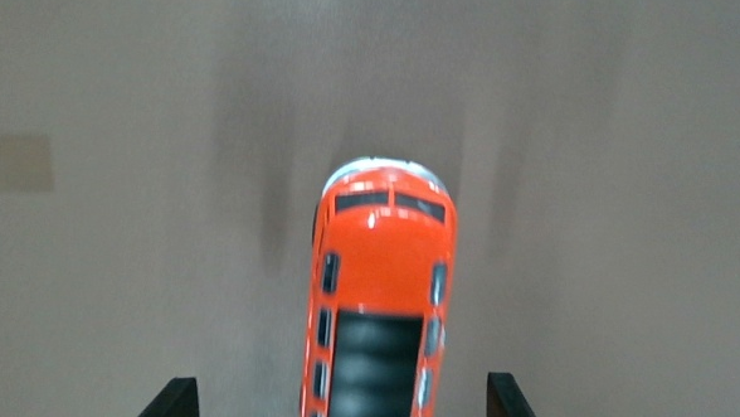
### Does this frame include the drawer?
no

